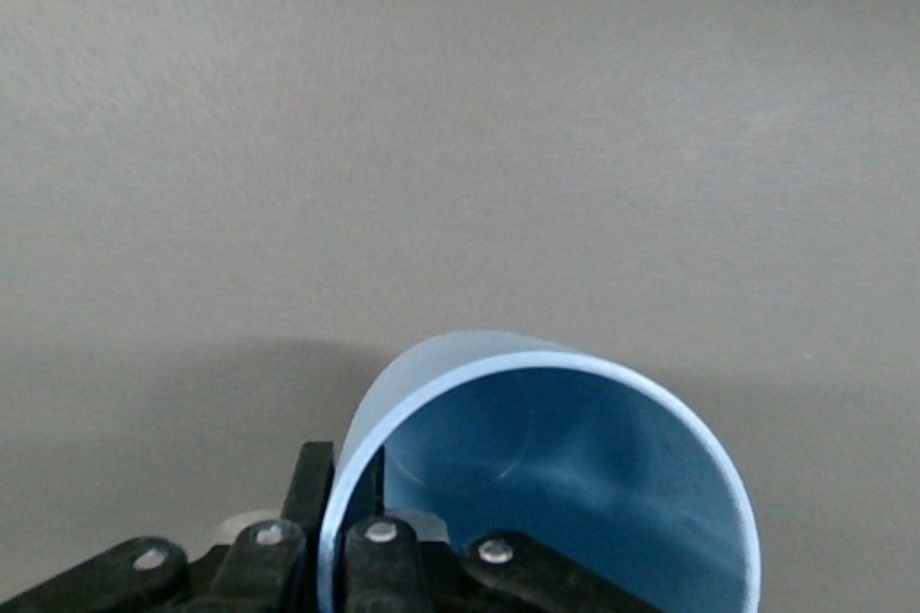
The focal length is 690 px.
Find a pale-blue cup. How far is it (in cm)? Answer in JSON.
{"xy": [508, 431], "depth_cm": 23.5}
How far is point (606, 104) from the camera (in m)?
0.28
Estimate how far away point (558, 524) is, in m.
0.19
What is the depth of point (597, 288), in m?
0.28
